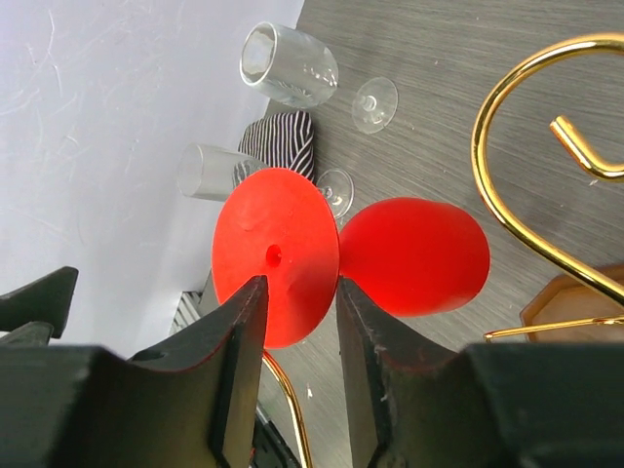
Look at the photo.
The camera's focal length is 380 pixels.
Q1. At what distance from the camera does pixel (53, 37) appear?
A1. 18.7 inches

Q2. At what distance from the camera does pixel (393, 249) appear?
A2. 7.3 inches

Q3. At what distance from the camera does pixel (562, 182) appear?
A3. 12.8 inches

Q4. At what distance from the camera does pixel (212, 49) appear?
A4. 23.4 inches

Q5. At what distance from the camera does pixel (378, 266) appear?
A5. 7.0 inches

